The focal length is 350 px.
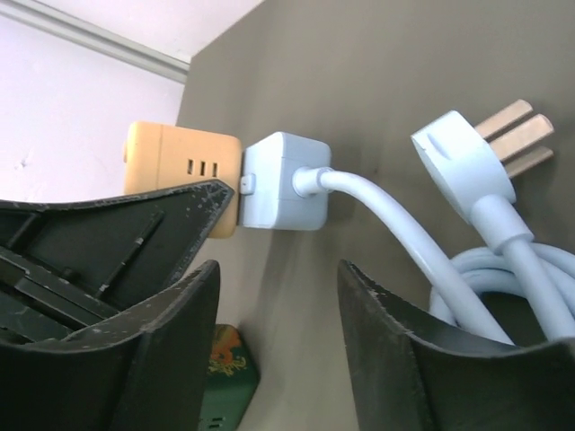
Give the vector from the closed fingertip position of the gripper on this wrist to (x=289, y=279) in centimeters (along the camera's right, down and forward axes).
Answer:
(0.5, 1.8, 7.0)

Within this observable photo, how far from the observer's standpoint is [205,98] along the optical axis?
0.454m

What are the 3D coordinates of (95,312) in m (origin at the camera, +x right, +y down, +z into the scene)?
(-0.074, 0.037, 0.135)

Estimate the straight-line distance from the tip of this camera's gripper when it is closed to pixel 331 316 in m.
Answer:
0.052

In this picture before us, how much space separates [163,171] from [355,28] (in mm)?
143

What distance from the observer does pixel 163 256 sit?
0.160 meters

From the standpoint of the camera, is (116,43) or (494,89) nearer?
(494,89)

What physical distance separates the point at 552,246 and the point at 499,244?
0.066 ft

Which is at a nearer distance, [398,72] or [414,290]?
[414,290]

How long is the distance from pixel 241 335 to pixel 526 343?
0.191 meters

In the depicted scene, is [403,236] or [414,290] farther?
[414,290]

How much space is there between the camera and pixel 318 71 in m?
0.237

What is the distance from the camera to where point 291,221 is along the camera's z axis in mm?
157

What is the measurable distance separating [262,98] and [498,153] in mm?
227

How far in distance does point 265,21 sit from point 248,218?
24.1cm

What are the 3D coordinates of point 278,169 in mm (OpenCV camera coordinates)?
(-4, -21, 153)

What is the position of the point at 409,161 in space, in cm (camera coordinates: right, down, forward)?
(5.5, -2.6, 15.9)

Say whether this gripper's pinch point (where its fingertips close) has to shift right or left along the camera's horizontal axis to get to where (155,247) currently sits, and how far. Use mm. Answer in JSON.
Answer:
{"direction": "left", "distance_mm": 56}

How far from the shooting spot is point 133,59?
0.560 m

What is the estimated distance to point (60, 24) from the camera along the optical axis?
1.652ft

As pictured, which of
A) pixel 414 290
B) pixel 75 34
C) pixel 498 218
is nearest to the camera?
pixel 498 218

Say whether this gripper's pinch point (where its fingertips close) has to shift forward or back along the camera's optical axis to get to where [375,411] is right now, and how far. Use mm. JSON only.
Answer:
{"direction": "back", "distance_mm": 59}

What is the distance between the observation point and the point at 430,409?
6.1 centimetres

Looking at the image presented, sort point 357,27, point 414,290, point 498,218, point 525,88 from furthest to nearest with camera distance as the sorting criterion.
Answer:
point 357,27
point 414,290
point 525,88
point 498,218

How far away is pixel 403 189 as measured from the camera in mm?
158

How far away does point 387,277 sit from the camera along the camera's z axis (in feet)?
0.513

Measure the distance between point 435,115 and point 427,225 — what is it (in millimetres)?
49
